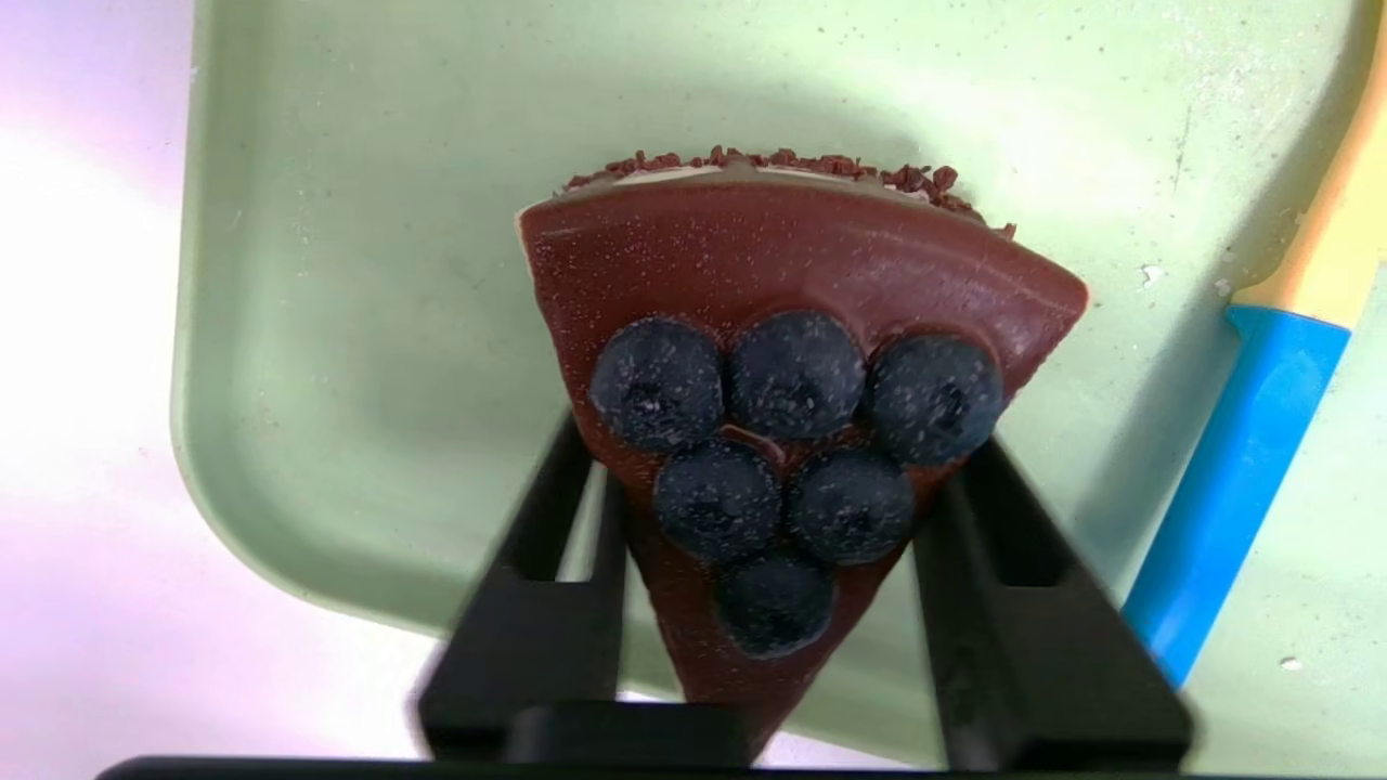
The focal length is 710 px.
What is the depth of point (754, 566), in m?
0.102
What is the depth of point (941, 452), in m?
0.092
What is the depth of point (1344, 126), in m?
0.114
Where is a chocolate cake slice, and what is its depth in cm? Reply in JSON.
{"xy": [791, 358], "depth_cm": 8.8}
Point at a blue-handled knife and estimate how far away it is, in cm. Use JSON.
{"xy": [1246, 455], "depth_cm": 11.7}
